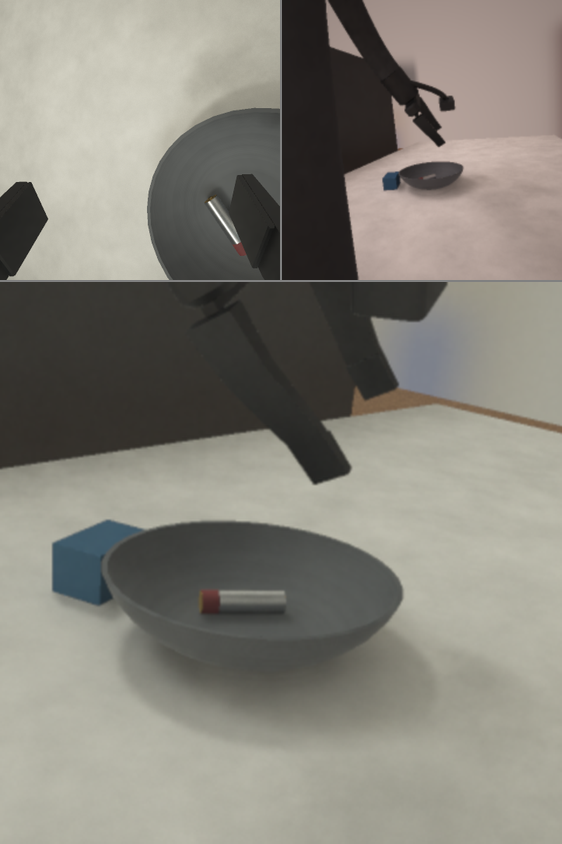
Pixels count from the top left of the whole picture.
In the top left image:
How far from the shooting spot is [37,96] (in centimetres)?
29.3

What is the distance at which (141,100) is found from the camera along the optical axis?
0.213 metres

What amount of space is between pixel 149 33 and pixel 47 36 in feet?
0.556

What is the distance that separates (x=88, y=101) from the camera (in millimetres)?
249

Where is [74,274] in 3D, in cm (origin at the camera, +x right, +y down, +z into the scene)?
(-8.4, 17.4, 25.1)

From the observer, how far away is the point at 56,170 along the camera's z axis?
0.889 ft

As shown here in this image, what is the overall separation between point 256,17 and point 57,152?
278 millimetres

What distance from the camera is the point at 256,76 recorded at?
0.159 m

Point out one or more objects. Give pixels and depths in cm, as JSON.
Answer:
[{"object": "battery", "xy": [225, 222], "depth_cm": 15.2}]

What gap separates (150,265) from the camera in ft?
0.663

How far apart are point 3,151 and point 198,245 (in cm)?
32.8

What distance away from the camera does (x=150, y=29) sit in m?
0.210

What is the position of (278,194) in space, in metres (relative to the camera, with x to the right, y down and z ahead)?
(0.117, 0.046, 0.146)

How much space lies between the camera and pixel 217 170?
169 mm

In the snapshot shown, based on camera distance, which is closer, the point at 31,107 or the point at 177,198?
the point at 177,198

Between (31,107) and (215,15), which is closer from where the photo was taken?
(215,15)

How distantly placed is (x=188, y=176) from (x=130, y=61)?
14.8cm
